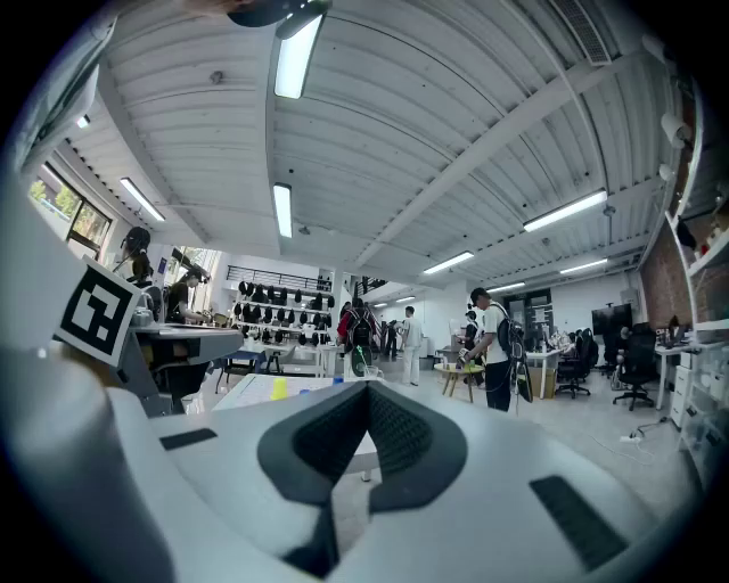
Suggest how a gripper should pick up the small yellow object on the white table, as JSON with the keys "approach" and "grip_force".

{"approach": "come in level with the jaws open on either side of it", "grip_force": "light"}

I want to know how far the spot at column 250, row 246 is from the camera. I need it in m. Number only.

3.56

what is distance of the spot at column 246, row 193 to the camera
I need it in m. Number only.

2.03

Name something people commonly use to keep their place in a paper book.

A bookmark

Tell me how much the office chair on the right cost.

The photo doesn't show what the chair cost, so I can't tell.

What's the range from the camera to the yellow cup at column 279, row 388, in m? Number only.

0.58

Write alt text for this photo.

Fisheye view past a gripper's jaws into a bright white workshop where several people stand among tables and office chairs.

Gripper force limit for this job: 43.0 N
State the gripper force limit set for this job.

43.0 N

